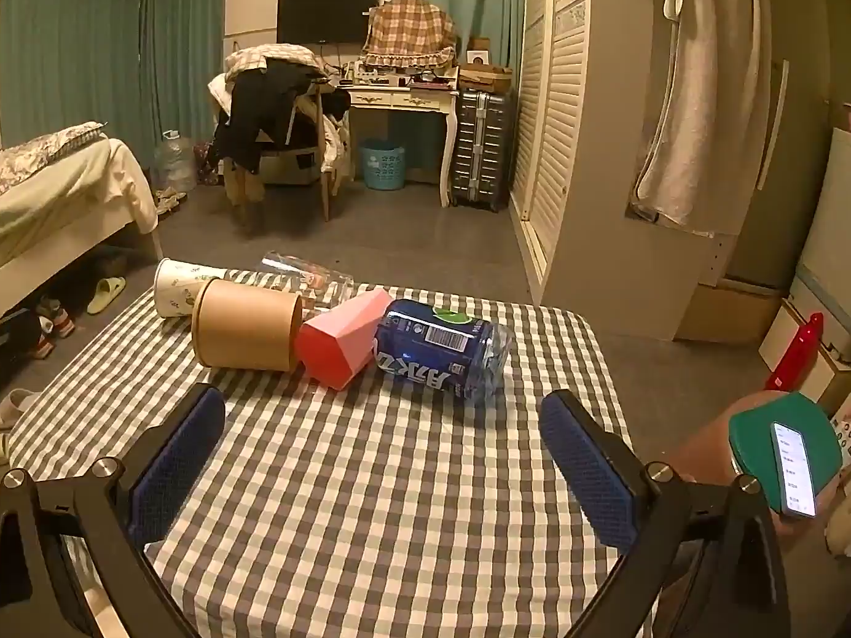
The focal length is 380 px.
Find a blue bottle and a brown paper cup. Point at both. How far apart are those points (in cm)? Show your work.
Blue bottle: pixel (443, 350), depth ≈ 29.9 cm
Brown paper cup: pixel (242, 325), depth ≈ 30.6 cm
Difference across the image ≈ 16.9 cm
Depth difference = 30.6 - 29.9 = 0.7 cm
Total distance = √(difference across the image² + depth difference²) = √(16.9² + 0.7²) = 16.9 cm
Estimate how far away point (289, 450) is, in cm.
26.9
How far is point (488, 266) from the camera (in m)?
1.636
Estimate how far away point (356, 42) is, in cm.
220.4
